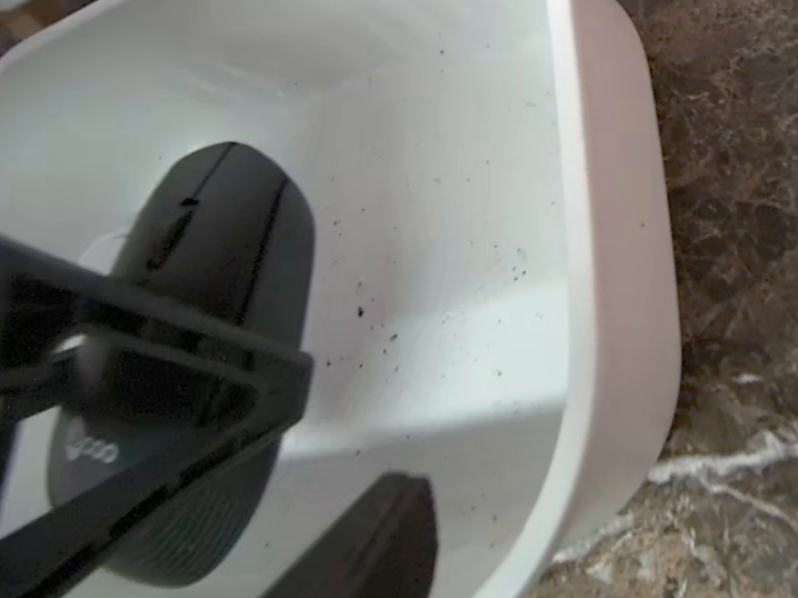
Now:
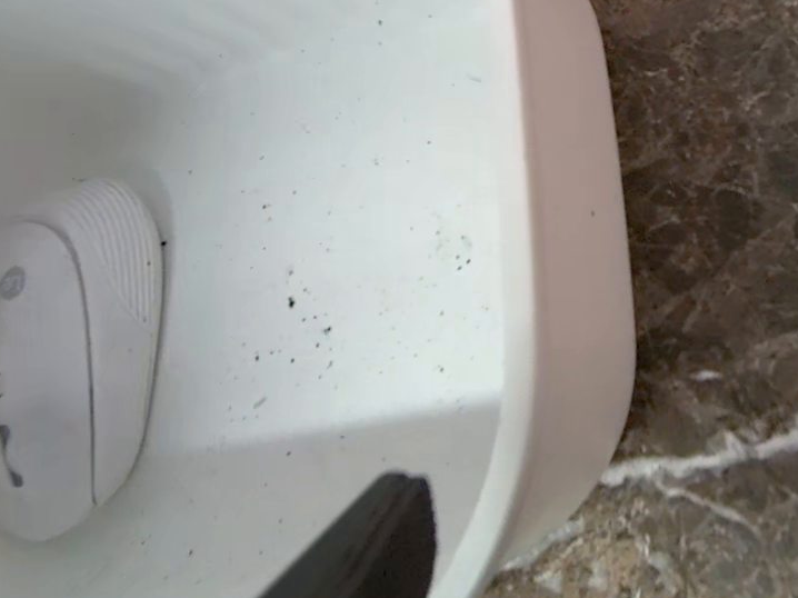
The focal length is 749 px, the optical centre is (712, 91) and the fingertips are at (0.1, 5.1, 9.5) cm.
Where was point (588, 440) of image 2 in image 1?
[638, 439]
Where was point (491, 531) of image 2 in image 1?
[550, 525]
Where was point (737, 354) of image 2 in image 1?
[776, 358]
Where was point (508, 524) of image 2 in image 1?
[565, 518]
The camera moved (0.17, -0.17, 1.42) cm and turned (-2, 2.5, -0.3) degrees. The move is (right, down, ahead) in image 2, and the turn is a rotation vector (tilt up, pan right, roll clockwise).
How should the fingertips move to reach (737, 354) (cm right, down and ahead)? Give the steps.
Match in image 1: (776, 358)
Lens distortion: small
Without the rotation = (776, 358) rotated by (2, -2.5, 0.3) degrees = (741, 328)
Shift in y = 328 - 354 = -26 px
Pixels from centre = 328 - 91 = 237 px
Depth = (focal length * move down - pixels from centre * move ahead) / shift = (749 * (-0.17) - 237 * 1.42) / (-26) = (-127.33 - 336.54) / (-26) = -463.87 / (-26) = 17.8 cm
Right of the camera ≈ 0.6 cm
Down from the camera ≈ 5.8 cm
Offset = (right, down, depth) - fingertips = (0.6, 5.8, 17.8) - (0.1, 5.1, 9.5) = (0.5, 0.7, 8.3) cm
Between the fingers? no
